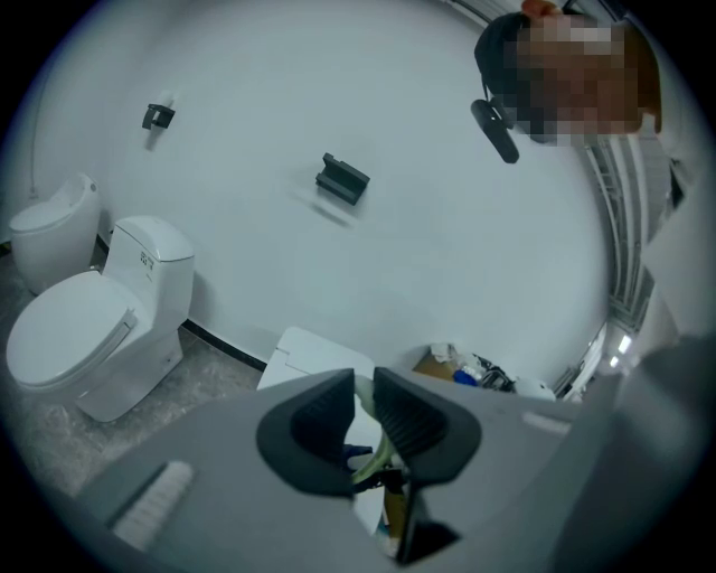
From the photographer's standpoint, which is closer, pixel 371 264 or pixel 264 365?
pixel 371 264

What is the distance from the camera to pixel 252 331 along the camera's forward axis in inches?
30.26

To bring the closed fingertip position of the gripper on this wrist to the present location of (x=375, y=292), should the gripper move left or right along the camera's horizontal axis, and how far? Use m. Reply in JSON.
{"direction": "right", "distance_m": 0.046}

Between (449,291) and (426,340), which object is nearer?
(449,291)

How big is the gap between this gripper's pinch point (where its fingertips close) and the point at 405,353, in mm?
851

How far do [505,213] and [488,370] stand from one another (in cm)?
76.3

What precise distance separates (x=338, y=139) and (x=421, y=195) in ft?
1.27

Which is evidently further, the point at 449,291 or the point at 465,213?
the point at 449,291

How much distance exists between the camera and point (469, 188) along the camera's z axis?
23.24 inches

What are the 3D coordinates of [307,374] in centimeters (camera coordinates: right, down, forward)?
(-18.1, 28.7, 49.2)

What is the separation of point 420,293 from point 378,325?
0.25m

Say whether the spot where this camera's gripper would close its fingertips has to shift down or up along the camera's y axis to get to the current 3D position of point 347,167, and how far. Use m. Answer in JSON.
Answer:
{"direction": "up", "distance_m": 0.438}

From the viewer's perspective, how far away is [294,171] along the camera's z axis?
54.4cm

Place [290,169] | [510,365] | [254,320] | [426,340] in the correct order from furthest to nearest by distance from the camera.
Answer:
[510,365] > [426,340] > [254,320] > [290,169]

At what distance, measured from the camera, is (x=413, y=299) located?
75.4cm

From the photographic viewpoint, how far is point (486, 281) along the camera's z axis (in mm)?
741

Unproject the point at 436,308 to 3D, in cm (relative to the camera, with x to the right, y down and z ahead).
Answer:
(36.0, 11.0, 77.8)

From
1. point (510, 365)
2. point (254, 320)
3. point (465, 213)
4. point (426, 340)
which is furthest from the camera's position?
point (510, 365)

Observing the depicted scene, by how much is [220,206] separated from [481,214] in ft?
3.75

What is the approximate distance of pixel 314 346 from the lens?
0.62m

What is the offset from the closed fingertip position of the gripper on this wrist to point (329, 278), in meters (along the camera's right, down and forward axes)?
(-0.150, -0.086, 0.590)

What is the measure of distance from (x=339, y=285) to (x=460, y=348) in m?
0.78

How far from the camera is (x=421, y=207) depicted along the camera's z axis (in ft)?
2.02

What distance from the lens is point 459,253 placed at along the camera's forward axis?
2.256ft

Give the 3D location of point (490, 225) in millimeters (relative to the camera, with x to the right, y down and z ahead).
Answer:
(591, -280, 647)

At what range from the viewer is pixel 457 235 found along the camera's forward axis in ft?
2.17

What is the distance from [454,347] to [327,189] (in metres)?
0.98
